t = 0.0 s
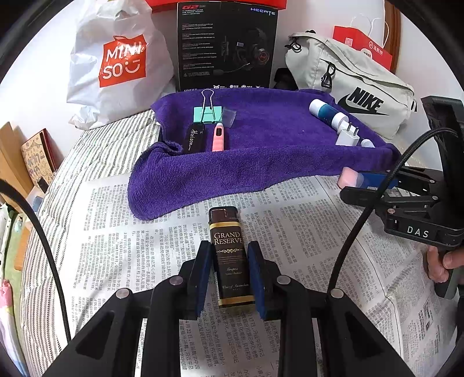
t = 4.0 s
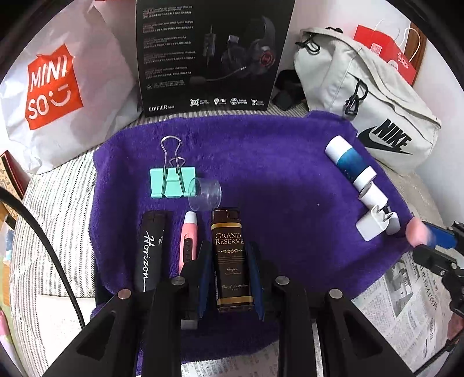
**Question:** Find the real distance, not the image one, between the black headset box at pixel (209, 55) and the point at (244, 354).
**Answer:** approximately 32.2 centimeters

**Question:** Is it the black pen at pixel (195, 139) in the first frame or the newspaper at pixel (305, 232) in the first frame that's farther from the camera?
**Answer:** the black pen

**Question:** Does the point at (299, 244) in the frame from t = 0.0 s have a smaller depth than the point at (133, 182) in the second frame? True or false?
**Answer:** true

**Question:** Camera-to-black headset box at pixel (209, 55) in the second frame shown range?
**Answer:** approximately 18.1 centimeters

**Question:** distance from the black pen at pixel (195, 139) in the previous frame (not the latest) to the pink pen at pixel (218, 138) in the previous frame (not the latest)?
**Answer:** approximately 2.8 centimeters

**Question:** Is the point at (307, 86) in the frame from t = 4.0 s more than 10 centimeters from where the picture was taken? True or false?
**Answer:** true

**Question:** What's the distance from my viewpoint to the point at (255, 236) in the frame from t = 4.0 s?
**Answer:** approximately 14.6 centimeters

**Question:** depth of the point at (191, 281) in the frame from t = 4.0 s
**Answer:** approximately 7.9 centimeters

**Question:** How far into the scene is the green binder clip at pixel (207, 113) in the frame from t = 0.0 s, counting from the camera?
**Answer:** approximately 23.8 centimeters

